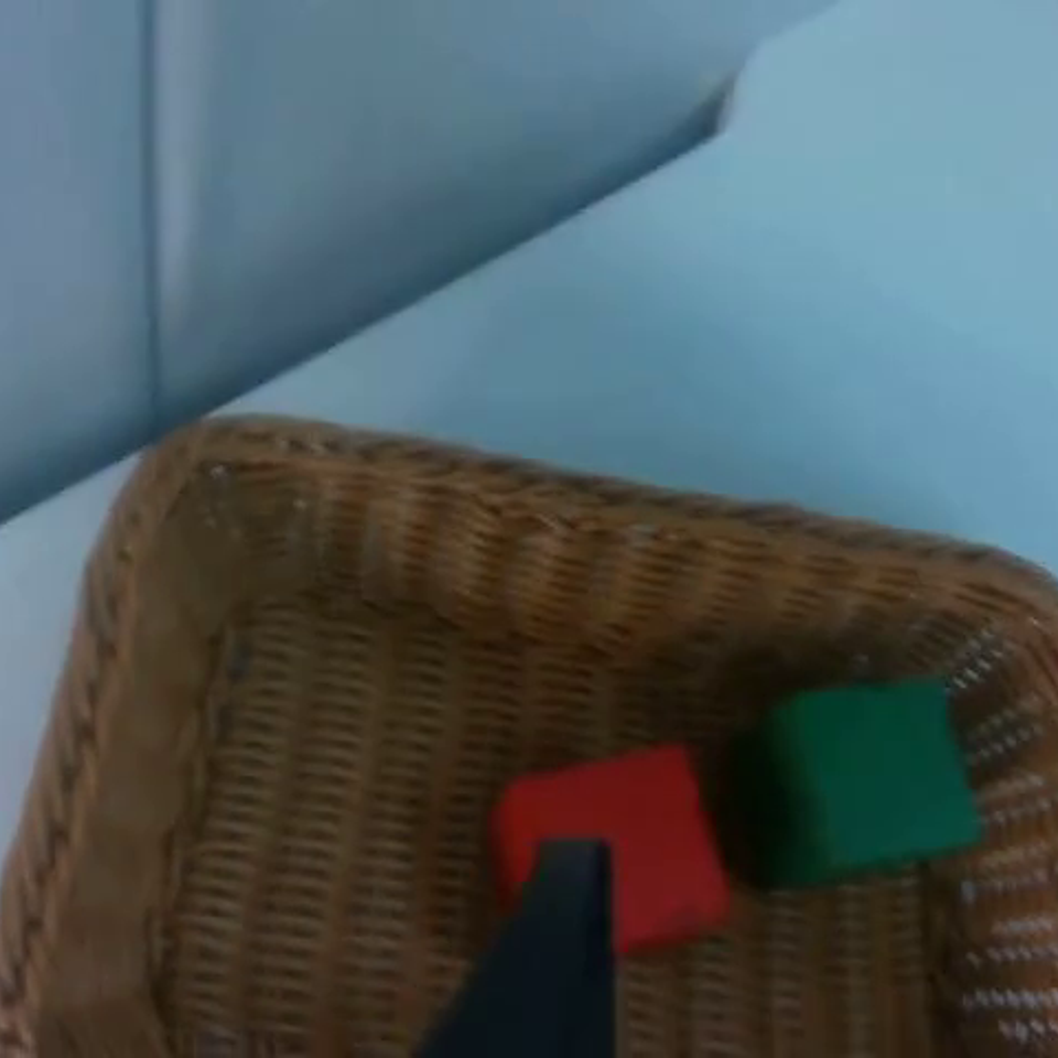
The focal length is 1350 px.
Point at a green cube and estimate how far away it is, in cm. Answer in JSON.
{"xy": [849, 776], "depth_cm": 37.5}
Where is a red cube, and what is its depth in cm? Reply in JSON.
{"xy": [633, 803], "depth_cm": 35.4}
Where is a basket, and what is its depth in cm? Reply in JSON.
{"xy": [340, 629], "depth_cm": 40.5}
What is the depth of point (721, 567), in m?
0.41
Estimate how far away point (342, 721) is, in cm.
39.5
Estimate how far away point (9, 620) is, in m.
0.39
